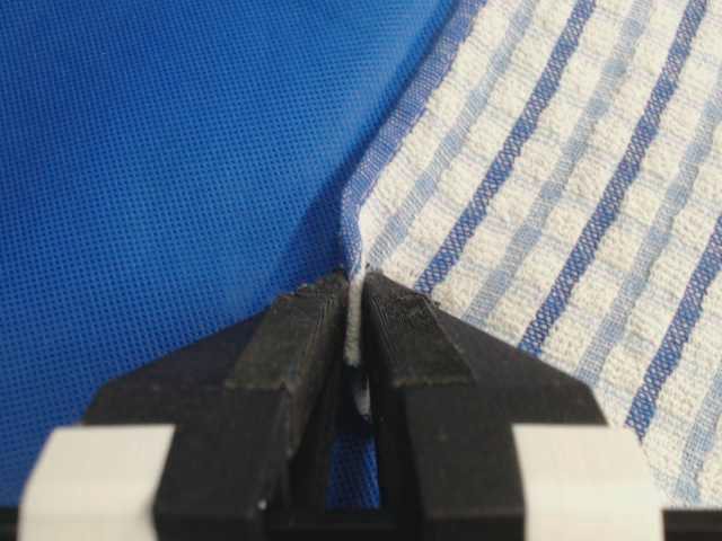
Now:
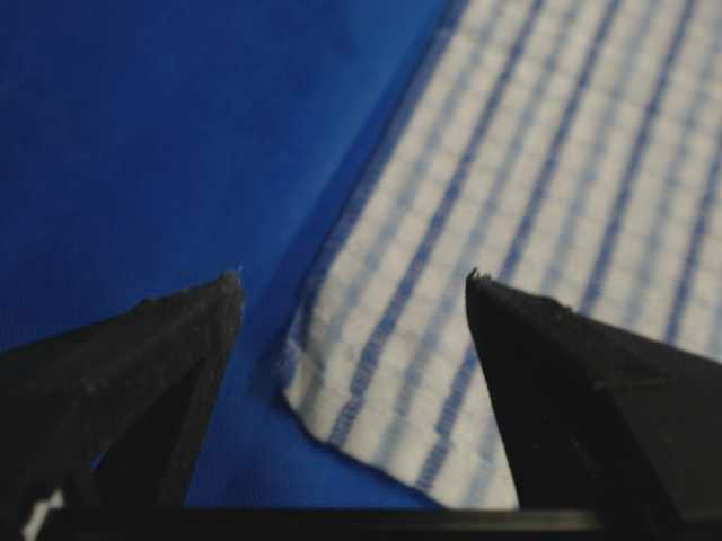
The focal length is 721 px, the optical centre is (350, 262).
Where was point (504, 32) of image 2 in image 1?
out of view
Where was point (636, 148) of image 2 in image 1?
out of view
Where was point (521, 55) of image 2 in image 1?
out of view
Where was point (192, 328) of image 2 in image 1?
on the gripper
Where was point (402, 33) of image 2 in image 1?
out of view
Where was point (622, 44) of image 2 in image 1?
out of view
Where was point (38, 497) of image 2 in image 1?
on the gripper
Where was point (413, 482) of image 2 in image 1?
hidden
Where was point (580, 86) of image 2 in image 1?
out of view
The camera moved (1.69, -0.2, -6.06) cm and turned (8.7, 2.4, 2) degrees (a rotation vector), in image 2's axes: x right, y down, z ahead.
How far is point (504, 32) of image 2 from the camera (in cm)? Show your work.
Match in image 1: out of view, so can't triangulate
Depth by eye ≈ 28.4 cm
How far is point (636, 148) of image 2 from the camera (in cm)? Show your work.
Match in image 1: out of view, so can't triangulate
Depth by eye ≈ 26.2 cm
